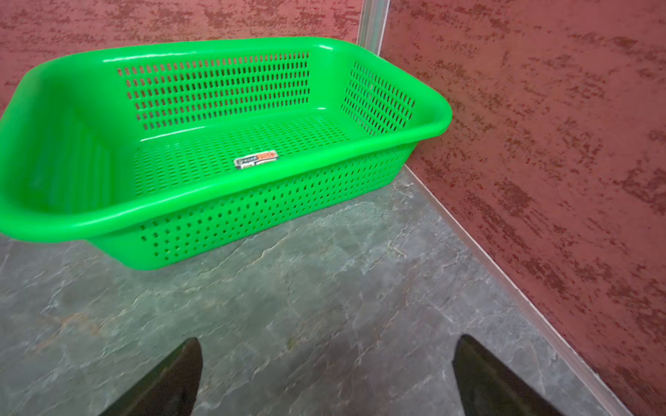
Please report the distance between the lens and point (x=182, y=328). 0.192m
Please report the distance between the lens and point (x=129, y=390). 0.068m
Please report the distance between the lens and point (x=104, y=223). 0.135m
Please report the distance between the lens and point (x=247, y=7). 0.370m
